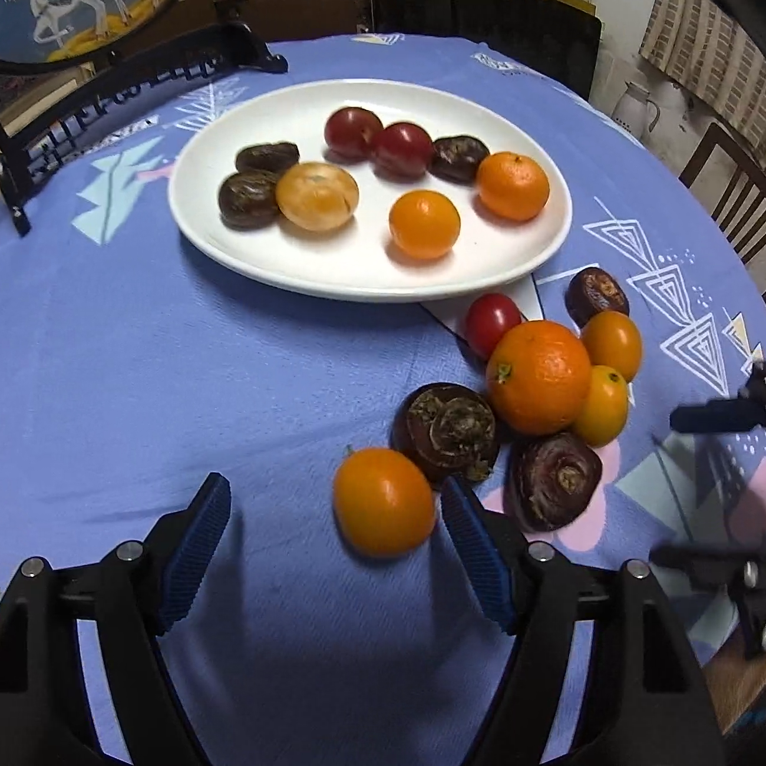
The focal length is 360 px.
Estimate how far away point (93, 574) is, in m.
0.066
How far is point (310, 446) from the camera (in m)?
0.149
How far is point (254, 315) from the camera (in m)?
0.177
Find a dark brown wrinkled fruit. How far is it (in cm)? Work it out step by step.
Pixel: (446, 426)
Endpoints: (392, 433), (497, 433)
Size in pixels = 497 − 392 = 105 px
Real size ≈ 4.0 cm
Depth = focal length × real size ÷ size in pixels = 360 × 4.0 ÷ 105 = 13.7 cm
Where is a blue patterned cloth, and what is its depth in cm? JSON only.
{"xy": [102, 365], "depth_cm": 17.0}
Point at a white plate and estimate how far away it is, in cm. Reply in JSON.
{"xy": [347, 264], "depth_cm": 17.8}
